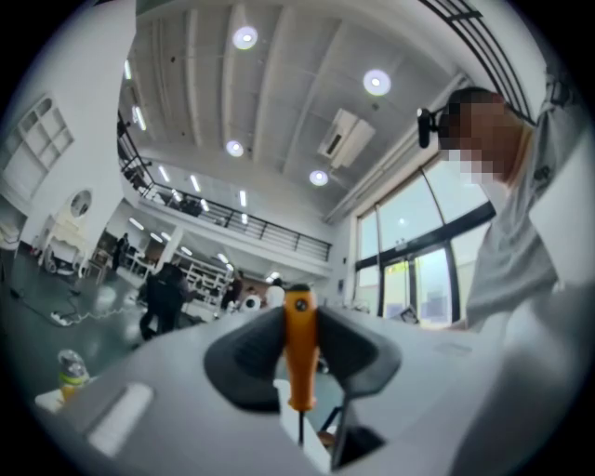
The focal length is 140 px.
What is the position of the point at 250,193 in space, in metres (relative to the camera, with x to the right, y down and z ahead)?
(-1.892, -1.803, 5.231)

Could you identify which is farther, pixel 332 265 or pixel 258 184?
pixel 258 184

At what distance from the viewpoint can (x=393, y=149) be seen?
2.55 m

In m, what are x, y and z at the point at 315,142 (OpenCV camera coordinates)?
(0.570, -3.221, 4.103)

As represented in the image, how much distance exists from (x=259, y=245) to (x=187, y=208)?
128.10 inches

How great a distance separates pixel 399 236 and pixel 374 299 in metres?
1.58

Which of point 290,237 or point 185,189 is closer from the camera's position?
point 290,237

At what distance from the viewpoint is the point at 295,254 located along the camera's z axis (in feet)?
14.55

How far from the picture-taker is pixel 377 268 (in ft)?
10.12

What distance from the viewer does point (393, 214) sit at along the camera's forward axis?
319.7 cm

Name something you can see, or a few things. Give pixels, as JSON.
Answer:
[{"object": "screwdriver", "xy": [298, 350]}]

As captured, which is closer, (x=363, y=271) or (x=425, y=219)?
(x=425, y=219)

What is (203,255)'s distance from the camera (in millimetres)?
7136

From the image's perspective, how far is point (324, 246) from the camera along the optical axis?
5169 millimetres

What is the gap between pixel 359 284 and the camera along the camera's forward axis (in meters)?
3.58

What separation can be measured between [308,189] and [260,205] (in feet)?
7.14

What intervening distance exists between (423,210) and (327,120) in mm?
3566

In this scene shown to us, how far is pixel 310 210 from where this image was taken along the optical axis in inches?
218.11
